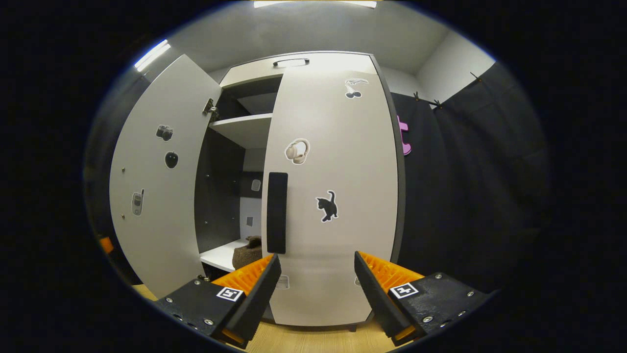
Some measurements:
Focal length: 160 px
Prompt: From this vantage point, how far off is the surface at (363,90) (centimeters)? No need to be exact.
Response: Its depth is about 30 cm.

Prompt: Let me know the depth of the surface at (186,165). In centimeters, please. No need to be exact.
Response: About 30 cm from the camera.

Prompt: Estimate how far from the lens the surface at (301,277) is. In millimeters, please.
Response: The camera is 246 mm from the surface at (301,277).

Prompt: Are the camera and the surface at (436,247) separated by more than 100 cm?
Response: no

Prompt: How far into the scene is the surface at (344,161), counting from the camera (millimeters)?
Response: 274 mm, roughly.

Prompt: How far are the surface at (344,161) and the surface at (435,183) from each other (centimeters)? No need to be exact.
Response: About 72 cm, straight-line.

